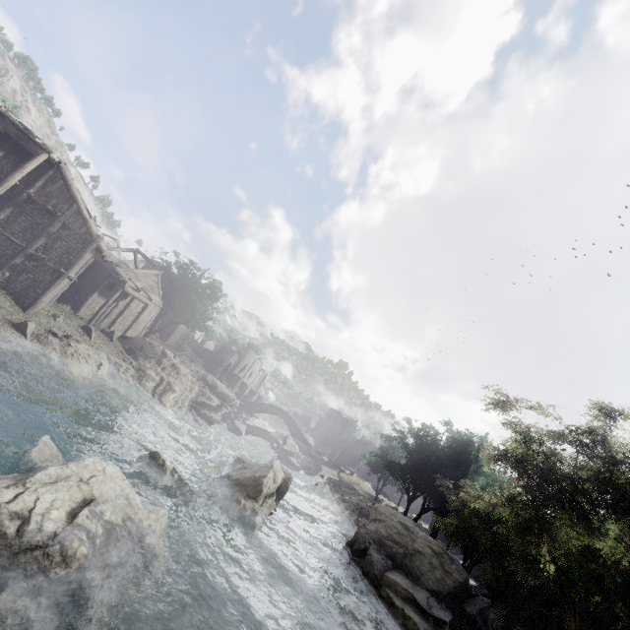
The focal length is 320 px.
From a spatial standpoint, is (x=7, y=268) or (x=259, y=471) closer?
(x=259, y=471)

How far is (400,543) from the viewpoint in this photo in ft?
66.1

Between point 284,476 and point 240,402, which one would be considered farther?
point 240,402

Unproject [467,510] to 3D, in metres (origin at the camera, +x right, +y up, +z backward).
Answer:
(10.14, -13.03, -21.00)

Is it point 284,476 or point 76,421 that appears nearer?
point 76,421

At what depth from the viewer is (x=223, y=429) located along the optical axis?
1511 inches

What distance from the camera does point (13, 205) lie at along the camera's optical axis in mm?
20672

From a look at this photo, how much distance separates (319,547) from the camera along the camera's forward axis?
2025cm

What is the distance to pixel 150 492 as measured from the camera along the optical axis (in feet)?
45.1

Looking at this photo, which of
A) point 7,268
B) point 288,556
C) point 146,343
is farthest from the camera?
point 146,343

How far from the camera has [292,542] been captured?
19.2 m

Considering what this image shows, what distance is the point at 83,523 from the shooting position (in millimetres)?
7930

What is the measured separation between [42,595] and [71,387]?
15077 mm

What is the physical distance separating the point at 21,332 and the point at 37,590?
17.8 m

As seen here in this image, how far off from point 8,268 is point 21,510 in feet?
66.2

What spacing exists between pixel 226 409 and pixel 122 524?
127 feet

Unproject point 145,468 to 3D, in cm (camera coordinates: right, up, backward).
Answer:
(-760, -685, -1409)

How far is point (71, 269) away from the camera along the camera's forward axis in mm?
22109

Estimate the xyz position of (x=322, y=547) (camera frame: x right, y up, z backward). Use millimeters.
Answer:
(479, -15093, -20422)

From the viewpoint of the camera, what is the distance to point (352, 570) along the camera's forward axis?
18156mm

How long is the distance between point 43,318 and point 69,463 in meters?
17.7

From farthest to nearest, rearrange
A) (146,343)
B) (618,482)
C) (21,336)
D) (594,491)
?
1. (146,343)
2. (21,336)
3. (594,491)
4. (618,482)

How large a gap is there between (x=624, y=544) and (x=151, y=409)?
28.0 metres
